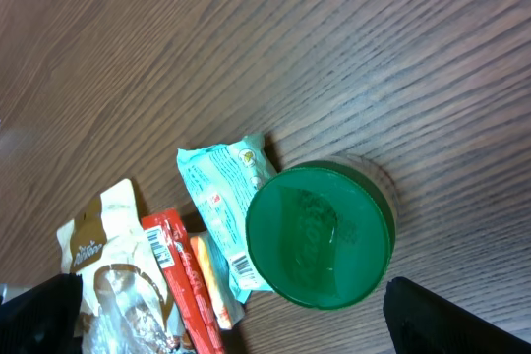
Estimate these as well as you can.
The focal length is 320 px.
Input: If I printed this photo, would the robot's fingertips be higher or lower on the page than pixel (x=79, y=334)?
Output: The robot's fingertips are higher in the photo.
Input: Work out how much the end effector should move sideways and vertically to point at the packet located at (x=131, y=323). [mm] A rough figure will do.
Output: 97 mm to the left and 178 mm down, then it's aligned.
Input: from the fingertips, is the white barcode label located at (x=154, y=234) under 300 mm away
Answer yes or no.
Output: yes
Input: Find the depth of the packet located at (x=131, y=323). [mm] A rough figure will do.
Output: Roughly 297 mm from the viewpoint.
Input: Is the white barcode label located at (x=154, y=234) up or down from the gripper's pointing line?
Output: To aim directly at the white barcode label located at (x=154, y=234), the end effector must shift, in its own frame, down.
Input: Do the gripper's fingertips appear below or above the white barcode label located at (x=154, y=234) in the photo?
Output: The gripper's fingertips appear below the white barcode label located at (x=154, y=234) in the photo.
